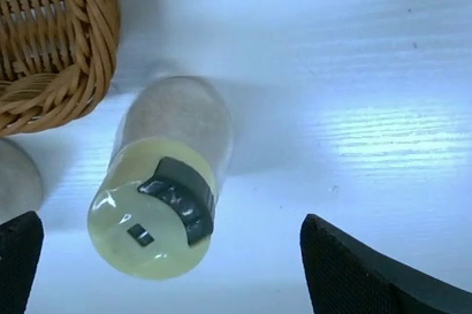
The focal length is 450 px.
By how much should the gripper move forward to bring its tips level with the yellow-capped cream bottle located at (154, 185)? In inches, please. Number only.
0.6

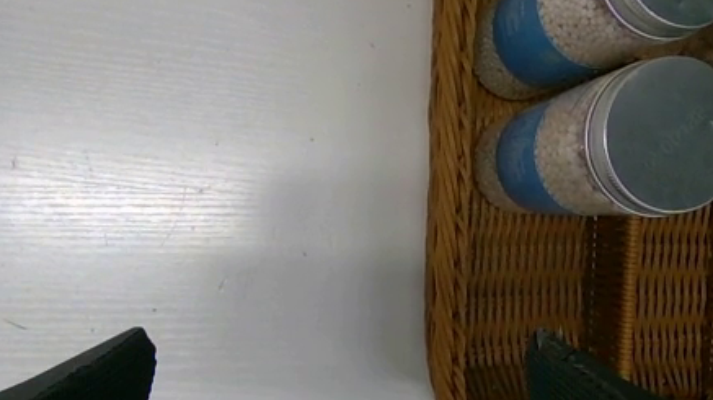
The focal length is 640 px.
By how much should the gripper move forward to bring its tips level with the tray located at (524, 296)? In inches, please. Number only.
5.9

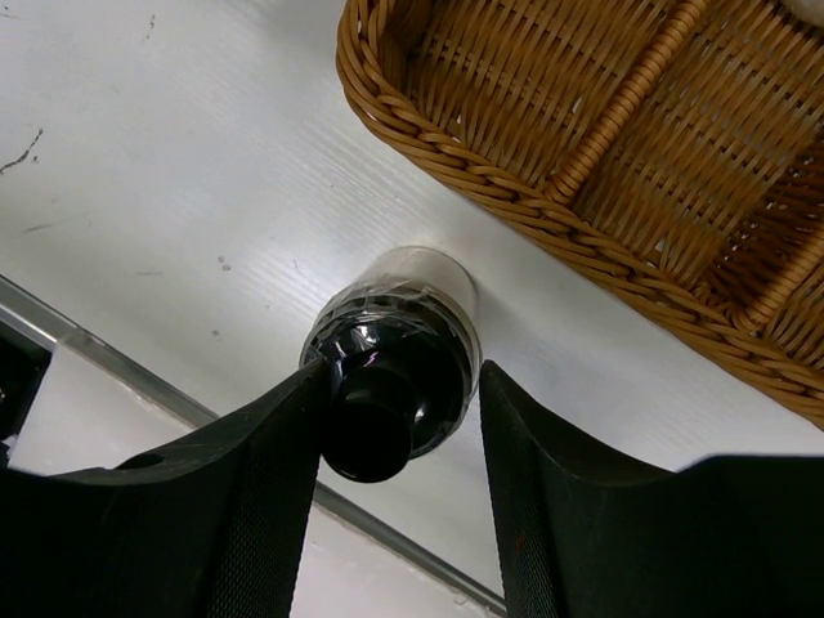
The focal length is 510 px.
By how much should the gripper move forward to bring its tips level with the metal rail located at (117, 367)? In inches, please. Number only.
3.0

